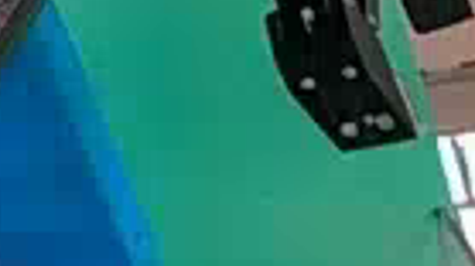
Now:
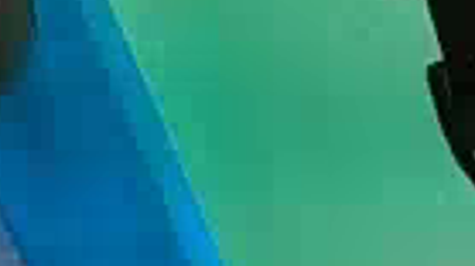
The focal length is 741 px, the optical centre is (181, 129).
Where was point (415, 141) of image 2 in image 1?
hidden
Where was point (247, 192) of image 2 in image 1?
[183, 144]
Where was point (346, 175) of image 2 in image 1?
[284, 134]
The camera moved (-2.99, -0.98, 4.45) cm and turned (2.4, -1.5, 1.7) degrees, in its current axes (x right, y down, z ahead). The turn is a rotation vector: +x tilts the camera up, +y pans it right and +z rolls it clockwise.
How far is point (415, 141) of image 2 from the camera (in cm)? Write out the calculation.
In image 1: hidden, so can't triangulate
Depth by eye: about 79.2 cm
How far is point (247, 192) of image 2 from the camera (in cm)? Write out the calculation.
In image 1: (183, 144)
Lens distortion: small
Without the rotation = (183, 144) rotated by (-2.4, 1.5, -1.7) degrees = (203, 175)
Parallax in x = 203 - 247 = -44 px
Pixels from centre = 203 - 181 = 22 px
Depth = (focal length * move right - pixels from centre * move ahead) / parallax = (741 * (-2.99) - 22 * 4.45) / (-44) = (-2215.59 - 97.9) / (-44) = -2313.49 / (-44) = 52.6 cm
